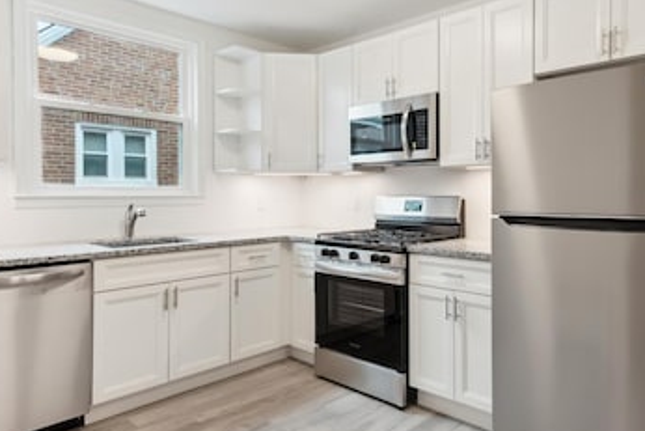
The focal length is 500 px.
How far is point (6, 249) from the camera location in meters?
3.07

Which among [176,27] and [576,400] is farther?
[176,27]

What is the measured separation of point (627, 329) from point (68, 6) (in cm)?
352

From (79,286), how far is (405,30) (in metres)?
2.39

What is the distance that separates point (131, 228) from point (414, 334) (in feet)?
6.37

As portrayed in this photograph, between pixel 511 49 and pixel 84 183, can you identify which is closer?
pixel 511 49

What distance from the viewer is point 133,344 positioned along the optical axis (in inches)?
120

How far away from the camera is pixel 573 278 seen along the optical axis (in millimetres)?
1884

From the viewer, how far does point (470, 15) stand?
2815 mm

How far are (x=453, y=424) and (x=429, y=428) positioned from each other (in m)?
0.14

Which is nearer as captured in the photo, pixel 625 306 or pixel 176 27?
pixel 625 306

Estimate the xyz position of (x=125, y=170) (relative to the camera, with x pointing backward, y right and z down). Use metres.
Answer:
(-3.70, -1.32, -0.32)

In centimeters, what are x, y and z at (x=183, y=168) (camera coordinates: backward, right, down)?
(-391, -99, -35)

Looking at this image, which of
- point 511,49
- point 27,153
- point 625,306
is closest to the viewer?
point 625,306

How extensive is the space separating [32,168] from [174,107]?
103cm

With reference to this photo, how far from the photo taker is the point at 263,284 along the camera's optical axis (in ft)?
12.0

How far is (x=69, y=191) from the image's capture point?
339 centimetres

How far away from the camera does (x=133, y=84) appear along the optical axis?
12.1 ft

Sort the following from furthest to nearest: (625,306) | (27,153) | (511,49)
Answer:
(27,153) → (511,49) → (625,306)

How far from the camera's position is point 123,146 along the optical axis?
3.68m

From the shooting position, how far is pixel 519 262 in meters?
2.07

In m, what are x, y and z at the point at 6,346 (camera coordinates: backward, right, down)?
(-2.62, -1.45, 0.61)

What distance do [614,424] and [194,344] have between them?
7.83 feet
